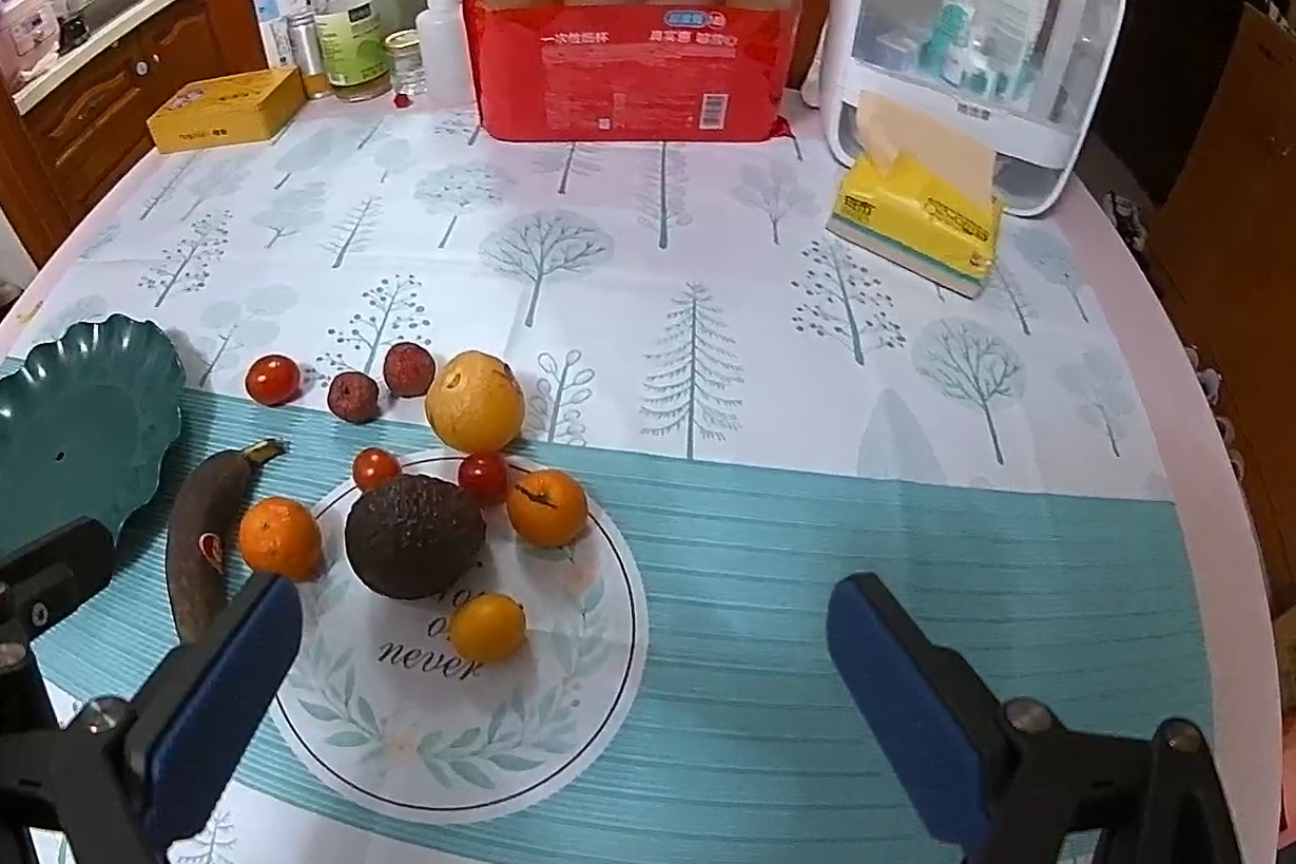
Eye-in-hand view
**Question:** Hey, quick one: is the large yellow citrus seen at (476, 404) or the yellow tissue pack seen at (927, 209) the smaller object in real life?
**Answer:** The large yellow citrus.

**Question:** To be placed on the yellow tissue pack, does the dark green scalloped plate seen at (72, 438) have to go down or up in the frame?
**Answer:** Up.

**Question:** Is the yellow tissue pack to the left or right of the large yellow citrus in the image?
**Answer:** Right.

**Question:** If the dark green scalloped plate seen at (72, 438) stays put, which way does the yellow tissue pack go to reach it, right or left?
**Answer:** Left.

**Question:** In image coordinates, must the large yellow citrus move up or down to reach the yellow tissue pack?
**Answer:** Up.

